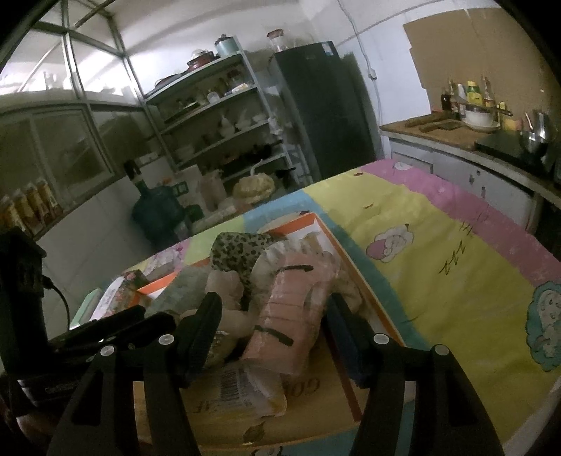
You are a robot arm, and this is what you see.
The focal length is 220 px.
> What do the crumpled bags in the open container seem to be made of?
Thin plastic
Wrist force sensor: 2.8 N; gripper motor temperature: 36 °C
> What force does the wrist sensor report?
The wrist sensor reports a force of 2.8 N.
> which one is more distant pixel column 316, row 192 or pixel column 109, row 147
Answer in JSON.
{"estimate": "pixel column 109, row 147"}
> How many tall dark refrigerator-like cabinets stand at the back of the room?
There is one tall dark cabinet at the back.
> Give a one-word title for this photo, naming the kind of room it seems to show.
Kitchen
